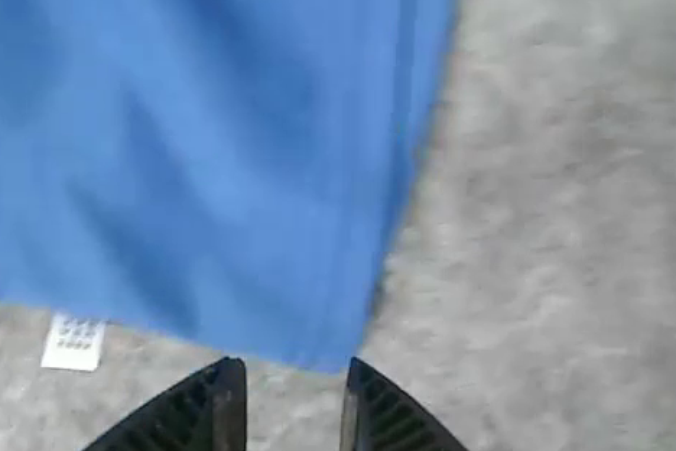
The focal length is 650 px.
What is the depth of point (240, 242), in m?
0.18
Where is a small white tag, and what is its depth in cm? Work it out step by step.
Location: (74, 338)
Endpoints: (46, 339), (100, 348)
Size in the image = sqrt((100 - 46)^2 + (348 - 339)^2) = 55 px
Real size ≈ 1.7 cm
Distance = focal length * real size / size in the image = 650 * 1.7 / 55 = 20.1 cm
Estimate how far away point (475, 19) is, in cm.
15.9
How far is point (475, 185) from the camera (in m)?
0.18
